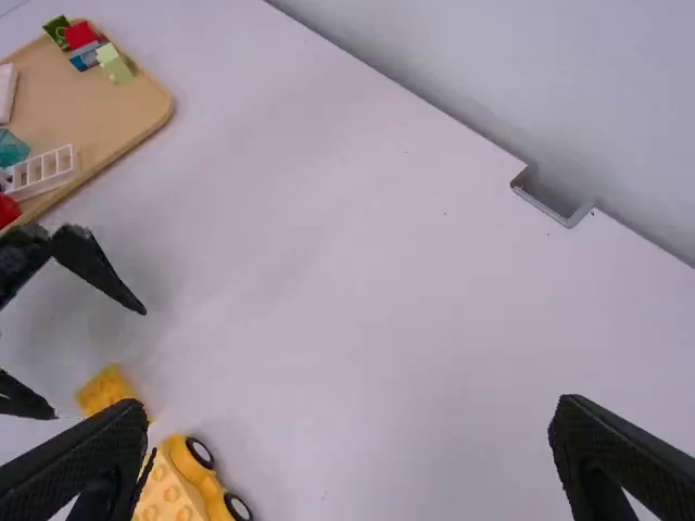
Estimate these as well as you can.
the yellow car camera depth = 26.7 centimetres.
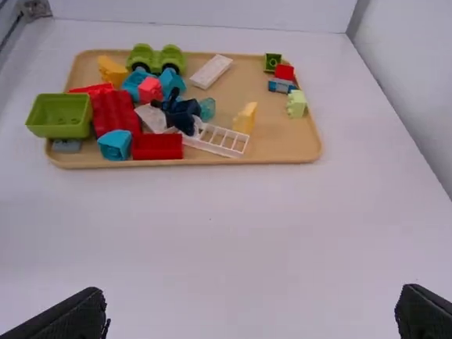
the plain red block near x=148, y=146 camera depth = 39.5 centimetres.
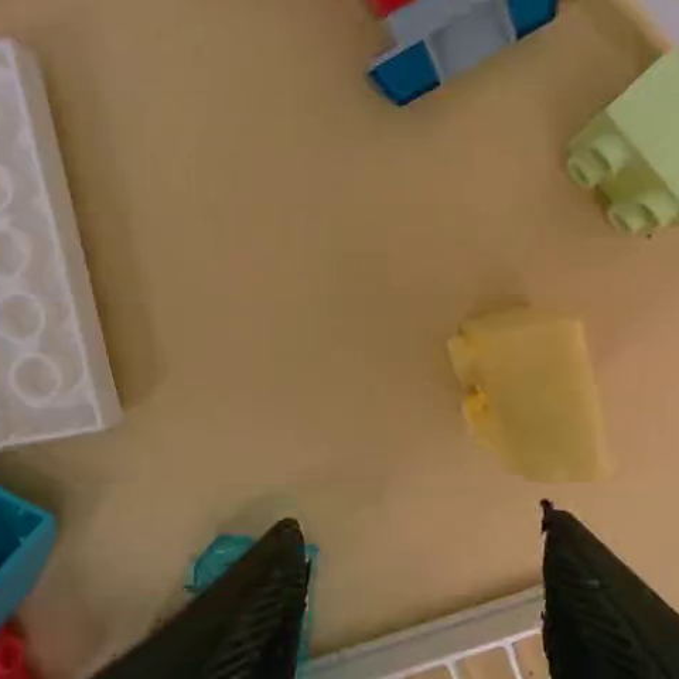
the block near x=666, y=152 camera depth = 11.7 centimetres.
